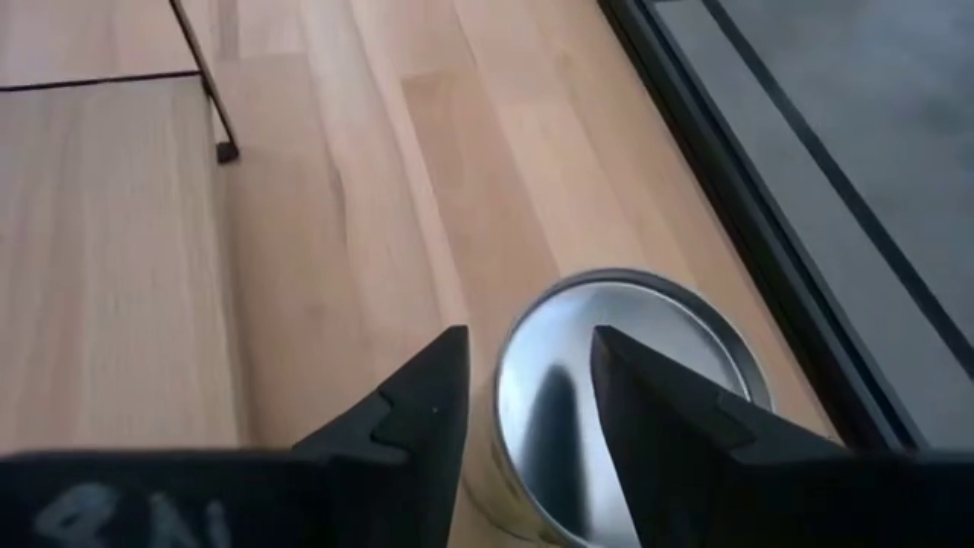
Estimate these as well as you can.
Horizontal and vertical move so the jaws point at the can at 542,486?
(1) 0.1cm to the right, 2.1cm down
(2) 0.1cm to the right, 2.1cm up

1

